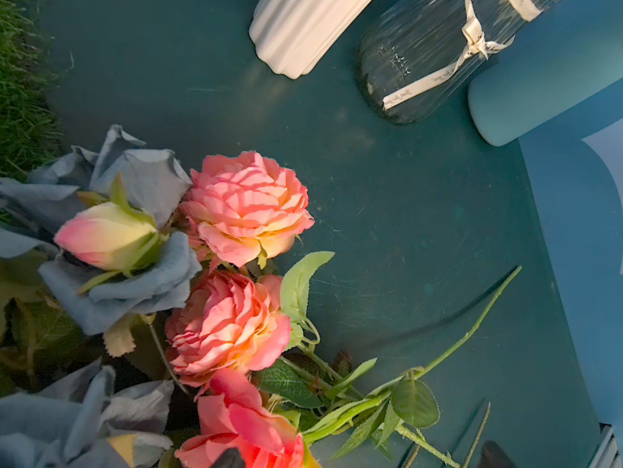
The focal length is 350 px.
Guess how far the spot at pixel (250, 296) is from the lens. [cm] Approx. 18.4 centimeters
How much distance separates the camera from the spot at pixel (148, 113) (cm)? Approx. 24.5 centimeters
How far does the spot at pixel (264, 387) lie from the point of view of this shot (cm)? Approx. 18.7 centimeters
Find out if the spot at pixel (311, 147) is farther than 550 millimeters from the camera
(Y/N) N
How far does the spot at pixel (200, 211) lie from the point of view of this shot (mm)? Approx. 183 millimeters
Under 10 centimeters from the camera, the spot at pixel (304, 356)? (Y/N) N
